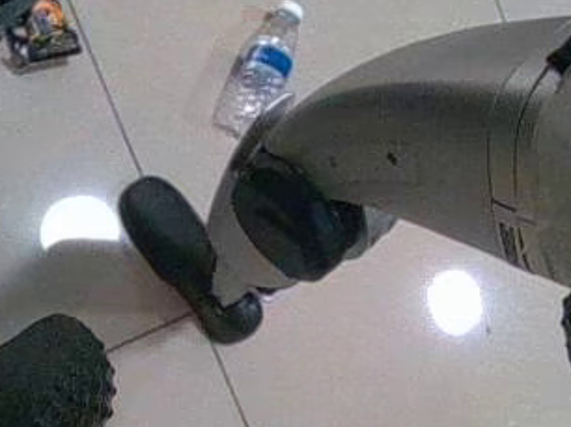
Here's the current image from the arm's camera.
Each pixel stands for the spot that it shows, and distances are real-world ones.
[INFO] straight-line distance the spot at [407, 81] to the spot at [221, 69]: 456 mm
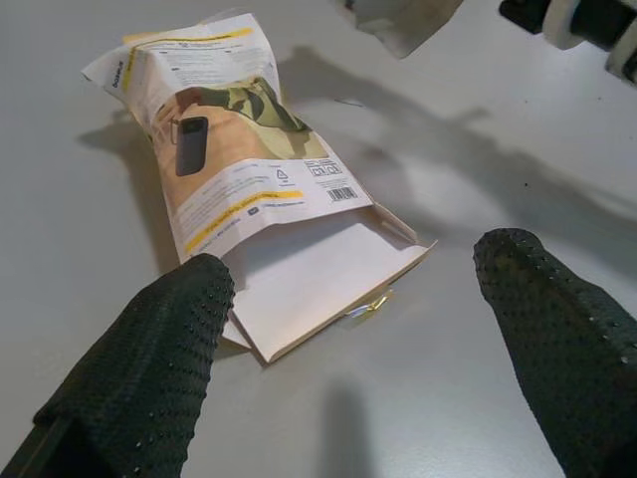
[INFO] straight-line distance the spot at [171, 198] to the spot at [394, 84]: 200 mm
